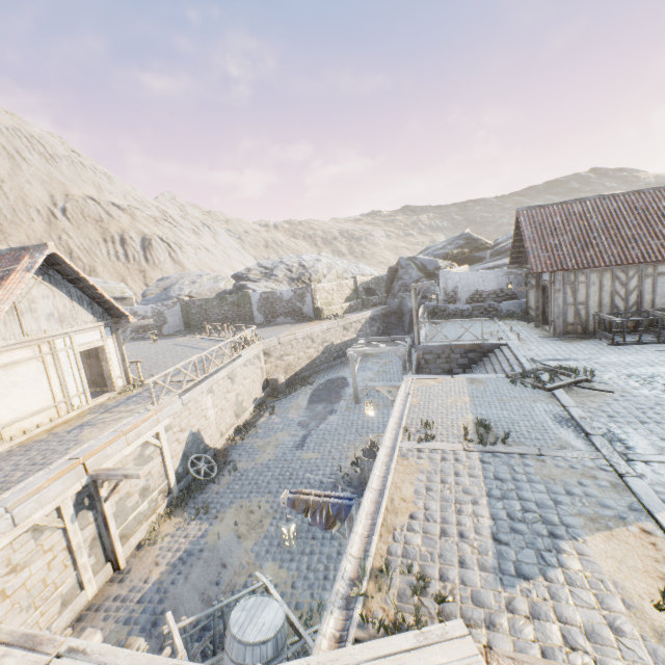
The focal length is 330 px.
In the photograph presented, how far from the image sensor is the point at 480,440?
23.7ft

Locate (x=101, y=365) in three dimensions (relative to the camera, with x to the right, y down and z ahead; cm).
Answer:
(-1029, 146, 1480)

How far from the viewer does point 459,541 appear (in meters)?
4.86

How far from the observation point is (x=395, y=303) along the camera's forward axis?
101 ft

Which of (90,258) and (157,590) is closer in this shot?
(157,590)

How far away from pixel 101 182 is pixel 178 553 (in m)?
90.4

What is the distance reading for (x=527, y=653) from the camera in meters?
3.43

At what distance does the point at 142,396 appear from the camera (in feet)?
44.3

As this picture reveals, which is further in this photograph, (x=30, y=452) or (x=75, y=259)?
(x=75, y=259)

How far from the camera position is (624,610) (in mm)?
3717

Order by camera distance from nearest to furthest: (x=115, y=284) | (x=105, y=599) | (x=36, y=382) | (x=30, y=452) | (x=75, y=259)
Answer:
(x=105, y=599), (x=30, y=452), (x=36, y=382), (x=115, y=284), (x=75, y=259)

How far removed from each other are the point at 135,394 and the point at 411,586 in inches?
529

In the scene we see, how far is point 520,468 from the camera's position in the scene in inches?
249

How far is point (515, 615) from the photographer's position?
380 centimetres

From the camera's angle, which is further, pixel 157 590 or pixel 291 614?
pixel 157 590

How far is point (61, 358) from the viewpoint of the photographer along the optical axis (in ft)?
39.4

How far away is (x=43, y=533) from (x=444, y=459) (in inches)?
358

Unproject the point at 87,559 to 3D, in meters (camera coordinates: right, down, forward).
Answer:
(-6.17, 5.73, 8.39)

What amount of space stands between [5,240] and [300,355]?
52313 millimetres

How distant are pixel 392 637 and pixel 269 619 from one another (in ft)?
9.96

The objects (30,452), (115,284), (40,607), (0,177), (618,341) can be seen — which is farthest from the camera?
(0,177)

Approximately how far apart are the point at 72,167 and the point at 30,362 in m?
84.9

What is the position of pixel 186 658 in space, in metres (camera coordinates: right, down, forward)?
(-2.20, 4.91, 5.01)
